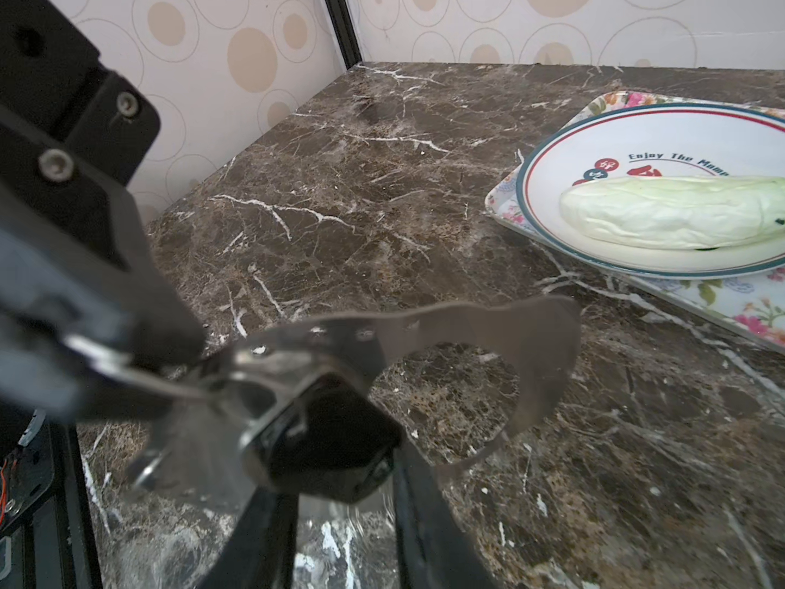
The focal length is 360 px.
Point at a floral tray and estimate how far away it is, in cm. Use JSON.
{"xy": [749, 304], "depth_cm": 23.0}
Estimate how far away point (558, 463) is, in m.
0.215
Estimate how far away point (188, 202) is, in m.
0.621
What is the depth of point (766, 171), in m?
0.271
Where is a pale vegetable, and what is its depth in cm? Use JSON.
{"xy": [637, 211], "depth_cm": 25.0}
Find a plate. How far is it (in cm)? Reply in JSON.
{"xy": [662, 138], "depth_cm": 32.8}
